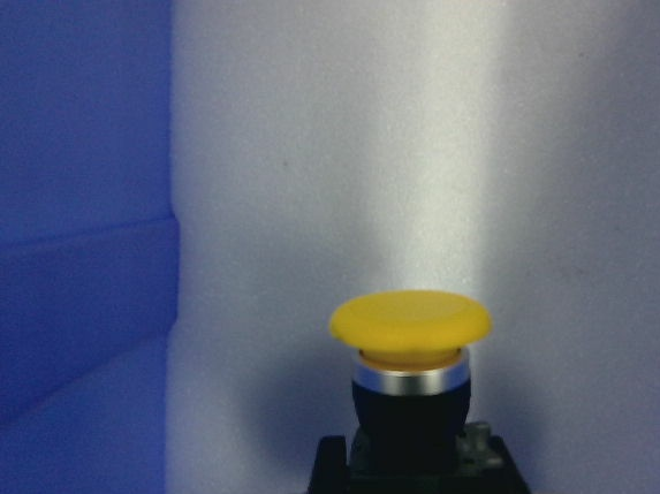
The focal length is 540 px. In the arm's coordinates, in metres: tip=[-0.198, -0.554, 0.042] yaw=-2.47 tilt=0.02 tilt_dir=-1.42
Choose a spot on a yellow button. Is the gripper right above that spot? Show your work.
Yellow button: at (412, 328)
Going straight down, the gripper lands at: (410, 469)
Error right in the image ≈ 0.001 m
Error up in the image ≈ 0.046 m
Image right, in the arm's axes = (cos(yaw), sin(yaw)) = (cos(-2.47), sin(-2.47)) = (-0.783, -0.622)
Image up, in the arm's axes = (-sin(yaw), cos(yaw)) = (0.622, -0.783)
Move = error right × image right + error up × image up = 0.001 × (-0.783, -0.622) + 0.046 × (0.622, -0.783) = (0.028, -0.037) m
Goal = tip + move = (-0.198, -0.554) + (0.028, -0.037) = (-0.170, -0.591) m
Distance to move = √(0.028² + (-0.037)²) = 0.046 m
Lined up (within 0.02 m)? 0.046 ≥ 0.02, so no
